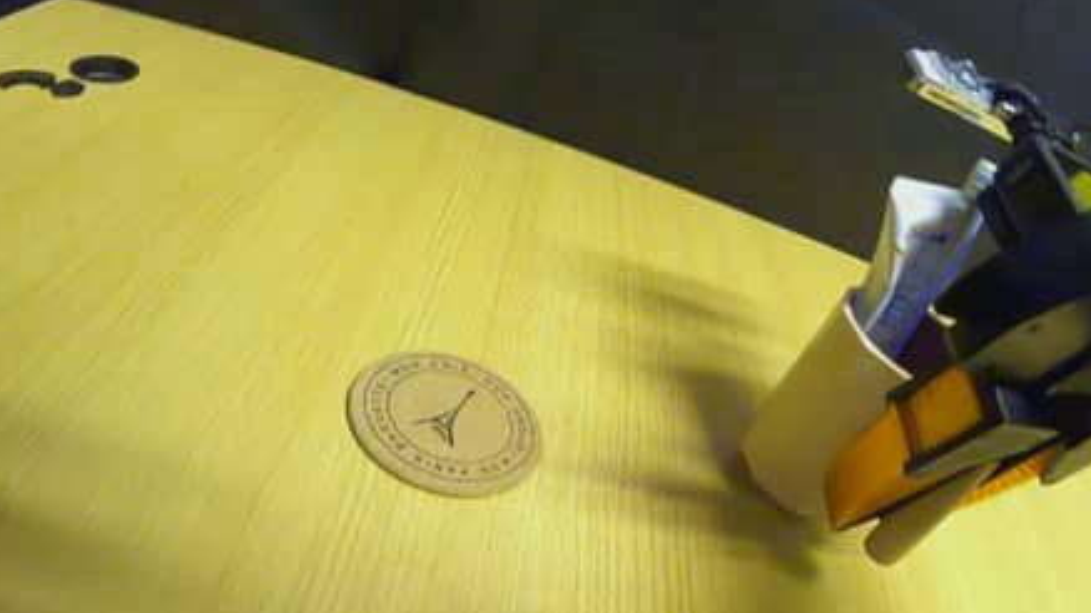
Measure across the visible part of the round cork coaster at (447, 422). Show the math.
Actual size: about 8.6 cm
Edge pixels: (349, 424), (539, 424)
Size in the image = 539 - 349 = 190 px
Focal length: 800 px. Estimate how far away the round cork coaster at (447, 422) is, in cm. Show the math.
Depth = focal length * actual size / size in the image = 800 * 8.6 / 190 = 36.2 cm
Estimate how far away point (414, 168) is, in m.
0.522
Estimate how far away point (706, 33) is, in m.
0.543
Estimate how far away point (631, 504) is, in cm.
33.9
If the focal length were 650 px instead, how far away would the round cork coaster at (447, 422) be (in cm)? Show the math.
Depth = focal length * actual size / size in the image = 650 * 8.6 / 190 = 29.4 cm
